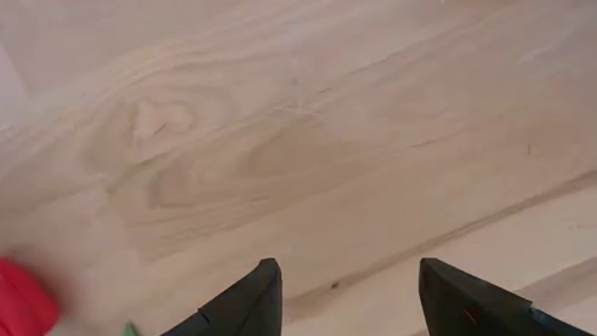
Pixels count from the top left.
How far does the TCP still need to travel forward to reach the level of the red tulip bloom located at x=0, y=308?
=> 5.3 centimeters from the fingertips.
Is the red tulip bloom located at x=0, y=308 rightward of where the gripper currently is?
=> no
